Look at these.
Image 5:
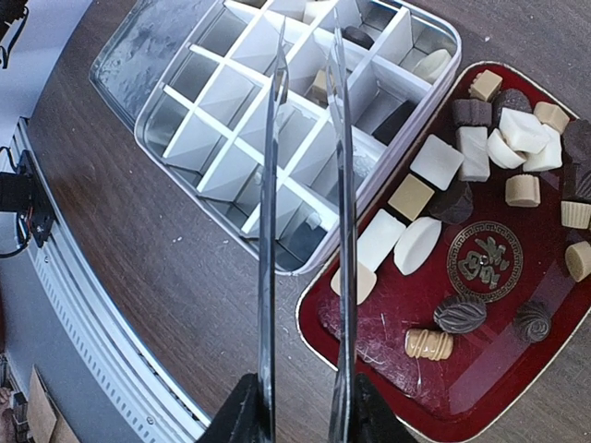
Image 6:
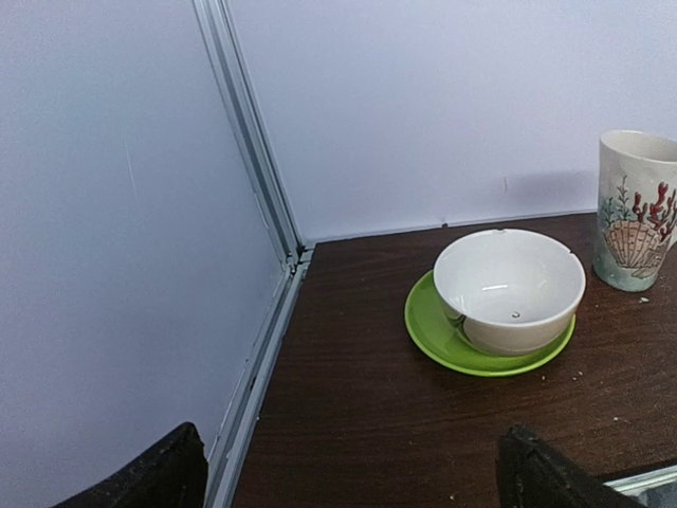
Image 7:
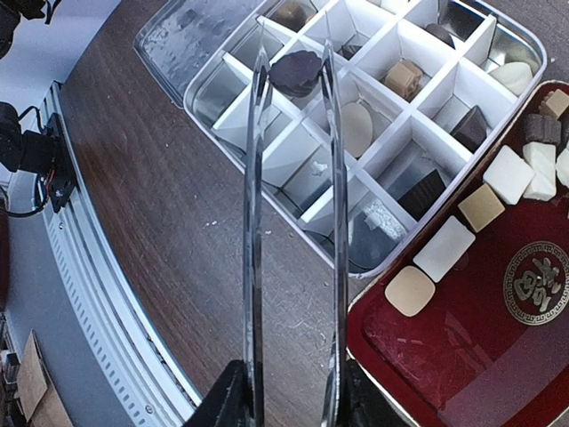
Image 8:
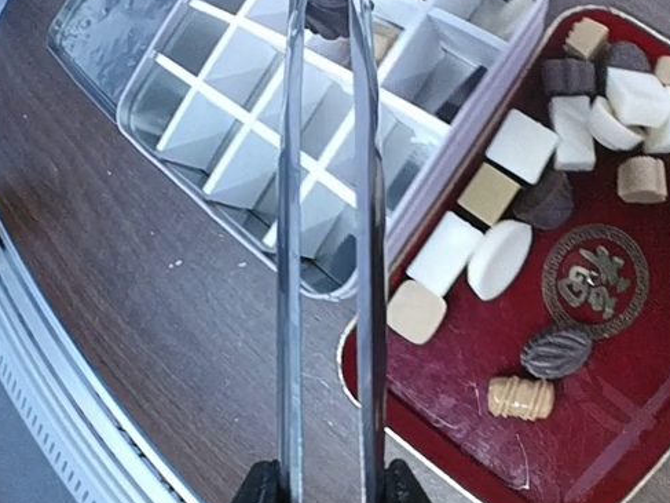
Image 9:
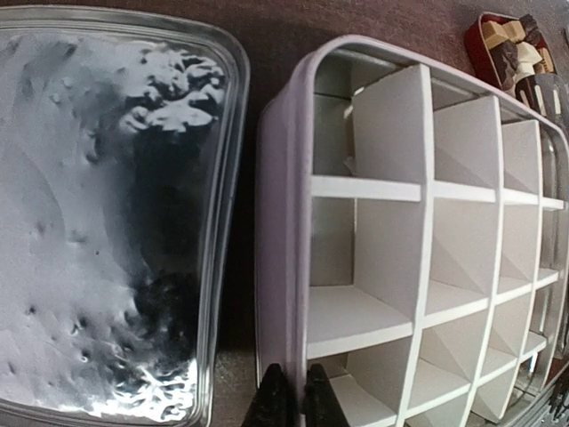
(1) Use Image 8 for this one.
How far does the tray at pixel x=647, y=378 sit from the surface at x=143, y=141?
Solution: About 30.1 cm, straight-line.
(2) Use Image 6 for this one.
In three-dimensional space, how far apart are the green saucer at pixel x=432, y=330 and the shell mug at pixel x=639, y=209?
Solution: Best guess: 21.1 cm.
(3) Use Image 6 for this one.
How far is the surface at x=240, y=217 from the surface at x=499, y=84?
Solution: Straight line: 35.7 cm.
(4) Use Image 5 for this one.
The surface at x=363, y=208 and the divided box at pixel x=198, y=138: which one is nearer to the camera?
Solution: It's the surface at x=363, y=208.
